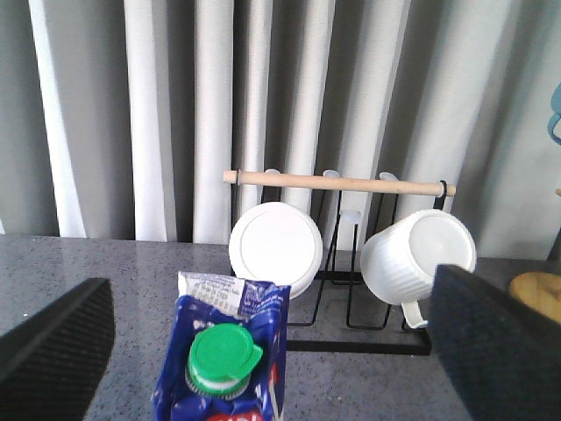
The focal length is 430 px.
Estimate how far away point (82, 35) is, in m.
0.518
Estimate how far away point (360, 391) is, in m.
0.429
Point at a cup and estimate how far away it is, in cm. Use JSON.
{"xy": [401, 256], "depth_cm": 40.0}
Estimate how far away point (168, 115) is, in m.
0.562
